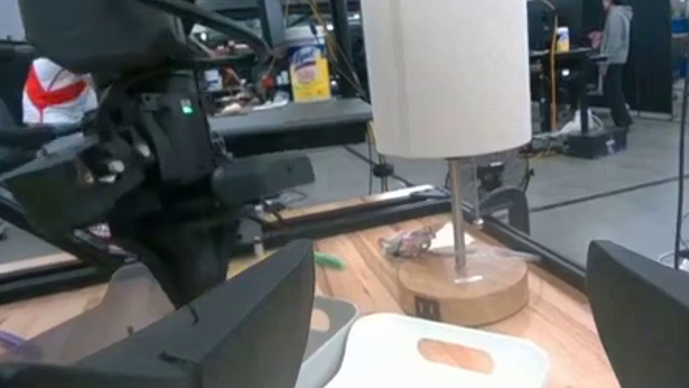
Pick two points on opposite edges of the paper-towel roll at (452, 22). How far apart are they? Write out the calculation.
Actual size ≈ 13.9 cm
Edge pixels: (364, 26), (526, 20)
Apparent size = √((526 − 364)² + (26 − 20)²) = 162 px
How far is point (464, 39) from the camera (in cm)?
40.7
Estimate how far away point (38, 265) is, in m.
0.761
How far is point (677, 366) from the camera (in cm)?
7.7
